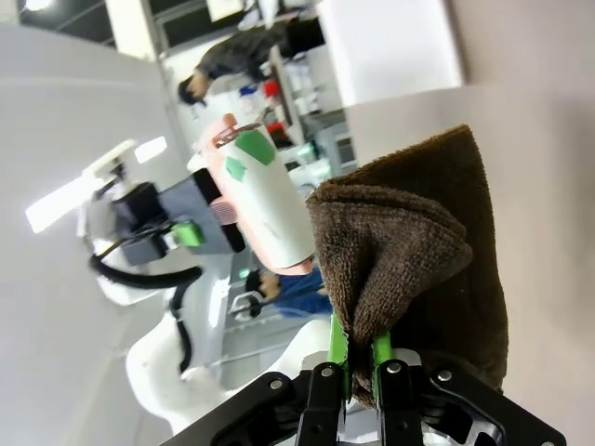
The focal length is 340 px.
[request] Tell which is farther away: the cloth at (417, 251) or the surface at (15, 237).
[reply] surface at (15, 237)
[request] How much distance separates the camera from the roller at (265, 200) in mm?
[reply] 228
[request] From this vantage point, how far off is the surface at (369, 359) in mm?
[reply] 119
